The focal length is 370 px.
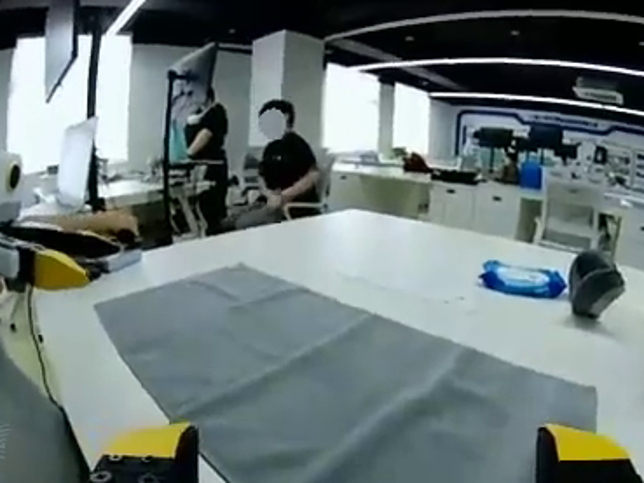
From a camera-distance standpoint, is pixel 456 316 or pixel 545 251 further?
pixel 545 251

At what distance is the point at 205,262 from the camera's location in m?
0.80

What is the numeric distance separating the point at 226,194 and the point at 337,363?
2561 millimetres

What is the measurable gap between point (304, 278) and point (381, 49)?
5732 mm

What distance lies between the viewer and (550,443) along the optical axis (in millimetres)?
79

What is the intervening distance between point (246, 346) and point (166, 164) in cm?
184.4

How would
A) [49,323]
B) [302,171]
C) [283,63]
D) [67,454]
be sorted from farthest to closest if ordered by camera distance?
1. [283,63]
2. [302,171]
3. [49,323]
4. [67,454]

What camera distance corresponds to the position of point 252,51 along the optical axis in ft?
16.08

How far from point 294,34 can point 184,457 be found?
5162 mm

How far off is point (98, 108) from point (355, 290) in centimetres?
464.5

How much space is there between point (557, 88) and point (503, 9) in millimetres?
2879

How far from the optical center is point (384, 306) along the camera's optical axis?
592 mm

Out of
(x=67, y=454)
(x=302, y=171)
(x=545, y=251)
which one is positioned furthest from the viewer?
(x=302, y=171)

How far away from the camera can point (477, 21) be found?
3750 millimetres

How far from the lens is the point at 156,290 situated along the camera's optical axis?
63.6 cm

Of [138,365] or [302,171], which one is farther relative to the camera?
[302,171]

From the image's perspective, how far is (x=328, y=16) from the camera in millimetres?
4138

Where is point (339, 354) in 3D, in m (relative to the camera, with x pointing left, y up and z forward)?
(-0.021, -0.141, 0.444)

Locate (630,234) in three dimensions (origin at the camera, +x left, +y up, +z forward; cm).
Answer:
(-218.7, 9.4, 195.0)

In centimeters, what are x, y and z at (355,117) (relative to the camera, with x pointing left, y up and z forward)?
(-53.1, 210.7, 598.8)

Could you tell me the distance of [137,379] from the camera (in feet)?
1.24

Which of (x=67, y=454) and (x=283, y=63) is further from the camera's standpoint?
(x=283, y=63)

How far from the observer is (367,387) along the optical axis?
0.38 metres
